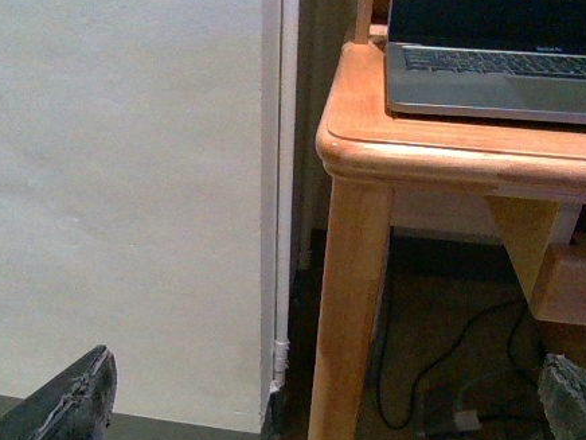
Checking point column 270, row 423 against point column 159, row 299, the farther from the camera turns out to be point column 270, row 423.
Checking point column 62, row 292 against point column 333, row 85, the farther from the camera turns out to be point column 62, row 292.
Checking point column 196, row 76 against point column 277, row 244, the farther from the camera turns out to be point column 277, row 244.
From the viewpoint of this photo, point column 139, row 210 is 28 in away.
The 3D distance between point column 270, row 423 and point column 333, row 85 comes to 28 in.
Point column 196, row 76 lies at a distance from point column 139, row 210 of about 8 in.
